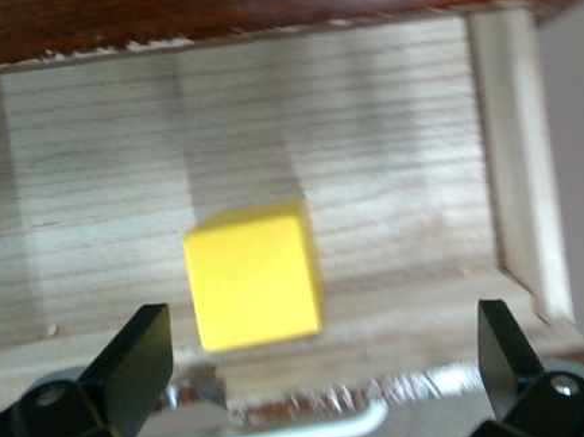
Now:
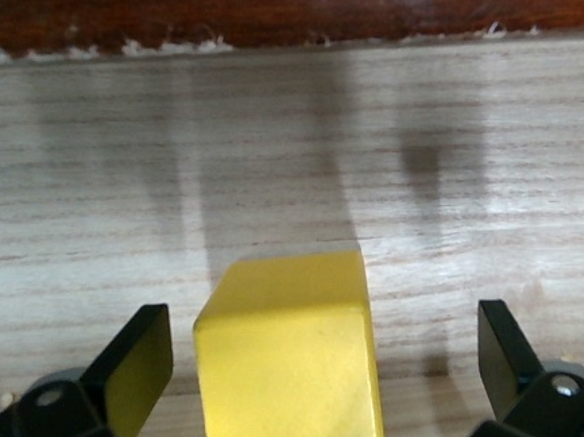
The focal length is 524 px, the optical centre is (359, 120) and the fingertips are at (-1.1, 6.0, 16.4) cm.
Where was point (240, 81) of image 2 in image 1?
[210, 82]
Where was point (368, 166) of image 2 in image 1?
[306, 136]
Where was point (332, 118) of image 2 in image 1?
[277, 103]
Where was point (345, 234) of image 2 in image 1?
[293, 187]
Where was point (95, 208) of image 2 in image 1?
[110, 182]
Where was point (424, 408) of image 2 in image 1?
[359, 309]
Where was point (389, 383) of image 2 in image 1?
[334, 298]
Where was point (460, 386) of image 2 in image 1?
[389, 297]
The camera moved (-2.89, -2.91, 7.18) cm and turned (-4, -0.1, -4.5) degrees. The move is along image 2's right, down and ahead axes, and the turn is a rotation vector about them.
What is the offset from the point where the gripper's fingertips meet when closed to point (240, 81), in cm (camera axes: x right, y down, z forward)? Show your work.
In image 1: (210, 82)
Lens distortion: small
Without the rotation = (210, 82) rotated by (4, 0.1, 4.5) degrees = (215, 33)
Shift in y = 33 − 81 = -48 px
Pixels from centre = 33 − 120 = -87 px
Depth = (focal length × move down − pixels from centre × move ahead) ÷ shift = (524 × (-2.91) − (-87) × 7.18) ÷ (-48) = (-1524.84 − (-624.66)) ÷ (-48) = -900.18 ÷ (-48) = 18.8 cm
Right of the camera = (x − centre x) × depth ÷ focal length = (240 − 359) × 18.8 ÷ 524 = -4.3 cm
Down from the camera = (y − centre y) × depth ÷ focal length = (81 − 120) × 18.8 ÷ 524 = -1.4 cm
Offset = (right, down, depth) − fingertips = (-4.3, -1.4, 18.8) − (-1.1, 6.0, 16.4) = (-3.2, -7.4, 2.4) cm
If I closed now, would that point be between the fingertips? no
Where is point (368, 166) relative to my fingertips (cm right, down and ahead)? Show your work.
In image 1: (306, 136)
Lens distortion: small
Without the rotation = (306, 136) rotated by (4, 0.1, 4.5) degrees = (307, 95)
Shift in y = 95 − 166 = -71 px
Pixels from centre = 95 − 120 = -25 px
Depth = (focal length × move down − pixels from centre × move ahead) ÷ shift = (524 × (-2.91) − (-25) × 7.18) ÷ (-71) = (-1524.84 − (-179.5)) ÷ (-71) = -1345.34 ÷ (-71) = 18.9 cm
Right of the camera = (x − centre x) × depth ÷ focal length = (368 − 359) × 18.9 ÷ 524 = 0.3 cm
Down from the camera = (y − centre y) × depth ÷ focal length = (166 − 120) × 18.9 ÷ 524 = 1.7 cm
Offset = (right, down, depth) − fingertips = (0.3, 1.7, 18.9) − (-1.1, 6.0, 16.4) = (1.4, -4.3, 2.5) cm
If I closed now, would that point be between the fingertips? no
